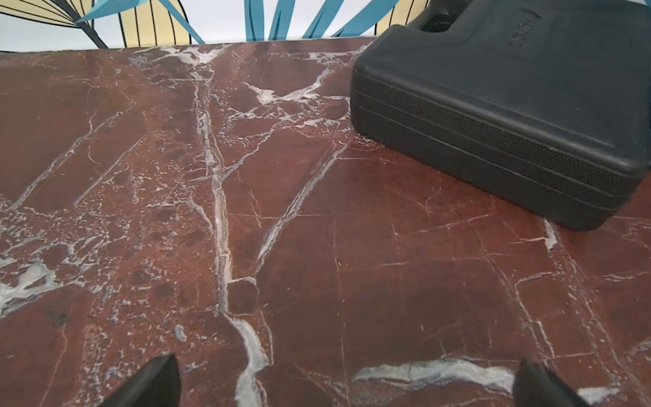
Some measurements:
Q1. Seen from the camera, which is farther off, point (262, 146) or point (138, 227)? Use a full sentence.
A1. Between point (262, 146) and point (138, 227), the one lying at greater depth is point (262, 146).

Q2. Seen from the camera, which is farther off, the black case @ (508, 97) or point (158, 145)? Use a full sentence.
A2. Between the black case @ (508, 97) and point (158, 145), the one lying at greater depth is point (158, 145).

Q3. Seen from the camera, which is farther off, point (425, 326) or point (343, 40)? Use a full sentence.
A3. Between point (425, 326) and point (343, 40), the one lying at greater depth is point (343, 40).

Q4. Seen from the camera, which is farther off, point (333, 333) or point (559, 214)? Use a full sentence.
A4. Between point (333, 333) and point (559, 214), the one lying at greater depth is point (559, 214).

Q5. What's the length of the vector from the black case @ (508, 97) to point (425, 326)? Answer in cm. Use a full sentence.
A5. Measured point to point, the black case @ (508, 97) and point (425, 326) are 14 cm apart.

